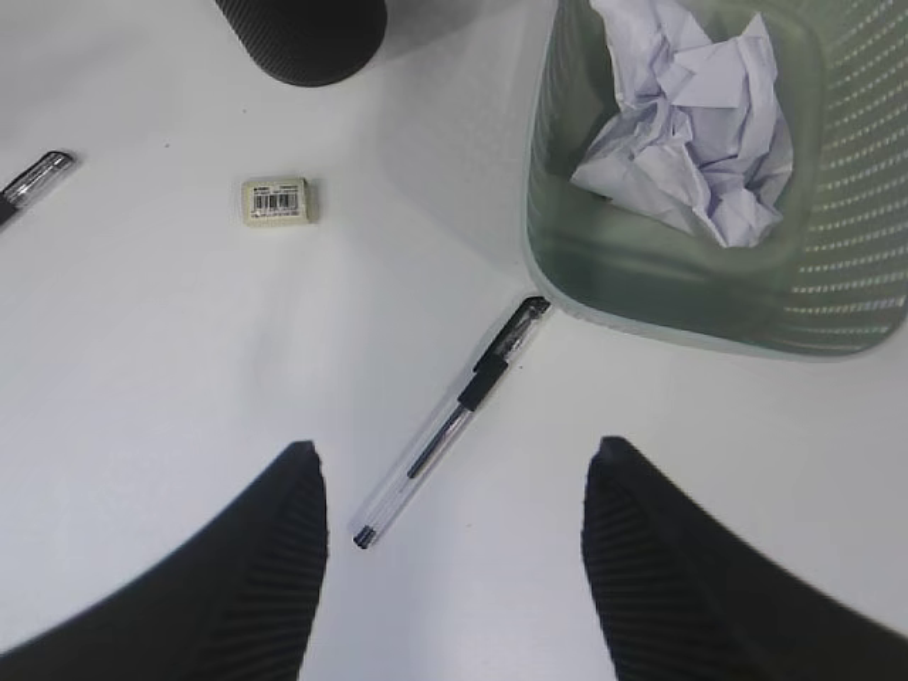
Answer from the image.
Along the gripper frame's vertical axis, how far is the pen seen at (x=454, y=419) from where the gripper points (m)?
Down 0.119 m
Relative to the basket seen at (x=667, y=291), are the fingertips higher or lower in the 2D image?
Lower
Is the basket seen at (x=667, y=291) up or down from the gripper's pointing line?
Down
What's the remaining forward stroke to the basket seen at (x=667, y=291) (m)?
Approximately 0.220 m
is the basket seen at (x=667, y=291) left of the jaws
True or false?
False
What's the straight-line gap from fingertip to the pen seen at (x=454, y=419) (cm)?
Approximately 22.9 cm
